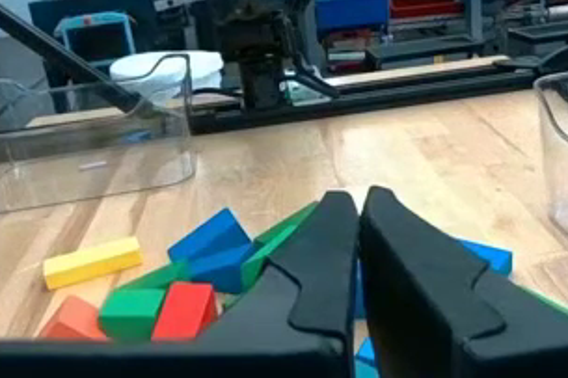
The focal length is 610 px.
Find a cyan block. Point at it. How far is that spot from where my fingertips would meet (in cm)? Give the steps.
Where the fingertips would meet: pixel (365, 212), depth: about 10.9 cm
Cyan block: pixel (218, 235), depth: about 47.9 cm
Forward = object depth - fingertip depth = 47.9 - 10.9 = 37.0 cm
Right of the fingertips: about -8.0 cm
Down from the fingertips: about 8.2 cm
Distance = sqrt(forward^2 + right^2 + down^2) = sqrt(37.0^2 + (-8.0)^2 + 8.2^2) = 38.7 cm
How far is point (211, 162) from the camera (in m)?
0.676
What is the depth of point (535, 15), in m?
3.505
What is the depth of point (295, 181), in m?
0.598
